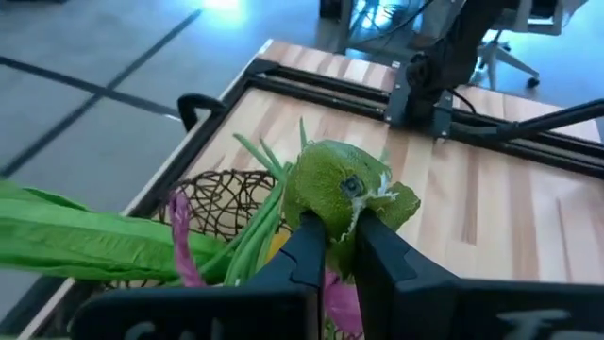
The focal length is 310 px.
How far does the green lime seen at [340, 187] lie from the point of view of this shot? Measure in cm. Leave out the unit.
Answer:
10.4
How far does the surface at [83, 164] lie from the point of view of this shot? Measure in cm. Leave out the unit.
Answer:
154.0
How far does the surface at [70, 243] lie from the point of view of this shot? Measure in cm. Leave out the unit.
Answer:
28.3
